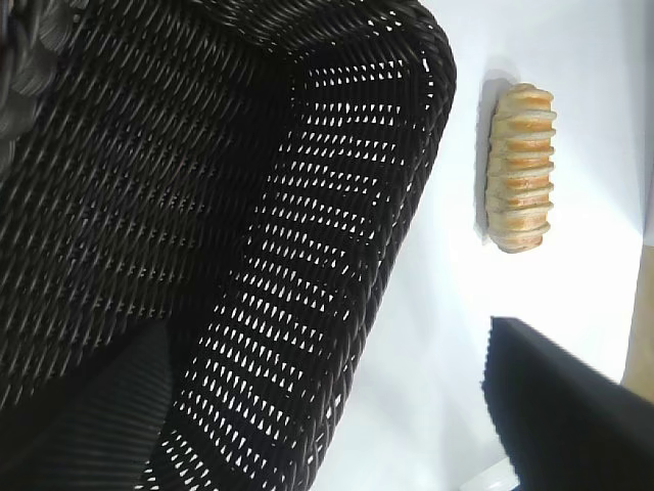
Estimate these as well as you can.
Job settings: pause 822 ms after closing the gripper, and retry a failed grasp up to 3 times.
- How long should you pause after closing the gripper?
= You should pause for 822 ms after closing the gripper.
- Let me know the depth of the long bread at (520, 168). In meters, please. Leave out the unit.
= 0.395
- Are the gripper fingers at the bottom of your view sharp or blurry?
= Blurry
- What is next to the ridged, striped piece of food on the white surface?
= A black woven basket is next to it.
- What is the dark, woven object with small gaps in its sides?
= A black basket
